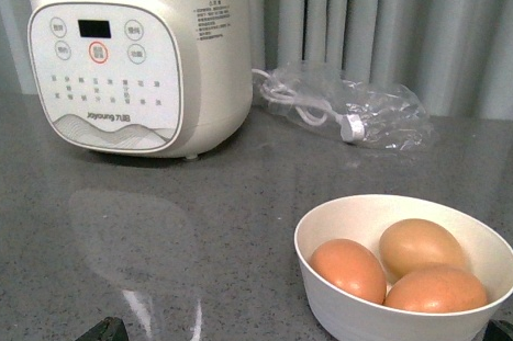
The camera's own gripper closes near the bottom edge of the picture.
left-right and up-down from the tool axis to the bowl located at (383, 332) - Right by 5.0 centimeters, then down by 7.5 centimeters.
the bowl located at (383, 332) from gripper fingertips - 12.0 centimeters.
